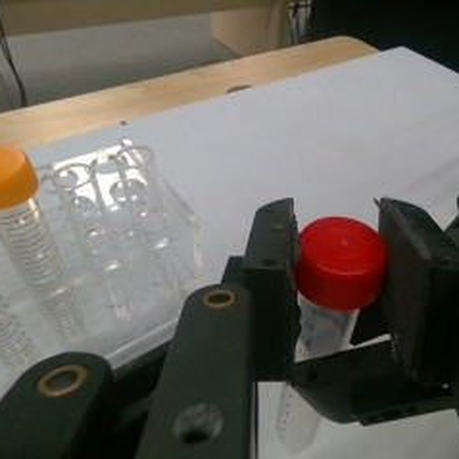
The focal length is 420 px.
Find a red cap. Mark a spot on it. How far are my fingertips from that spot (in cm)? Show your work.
Where the fingertips would meet: pixel (328, 256), depth ≈ 11.4 cm
Red cap: pixel (342, 252), depth ≈ 9.3 cm
Forward = object depth - fingertip depth = 9.3 - 11.4 = -2.1 cm
Right of the fingertips ≈ 0.1 cm
Down from the fingertips ≈ -0.2 cm
Distance = sqrt(forward^2 + right^2 + down^2) = sqrt((-2.1)^2 + 0.1^2 + (-0.2)^2) = 2.1 cm
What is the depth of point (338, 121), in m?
0.411
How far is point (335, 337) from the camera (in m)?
0.102
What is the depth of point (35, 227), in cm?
14.7
